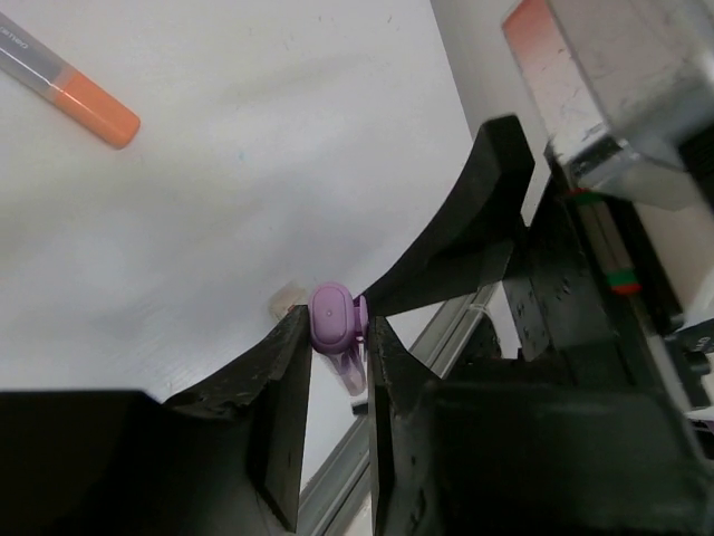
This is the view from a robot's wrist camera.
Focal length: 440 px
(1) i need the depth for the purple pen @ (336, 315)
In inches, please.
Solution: Somewhere near 5.3 in.
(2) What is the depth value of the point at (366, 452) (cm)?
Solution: It's about 42.2 cm away.
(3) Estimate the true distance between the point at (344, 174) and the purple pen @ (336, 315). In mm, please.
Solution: roughly 312 mm
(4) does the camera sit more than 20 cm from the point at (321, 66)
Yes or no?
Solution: yes
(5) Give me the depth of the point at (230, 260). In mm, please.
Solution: Looks like 322 mm.
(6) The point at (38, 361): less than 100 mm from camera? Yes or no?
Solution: no
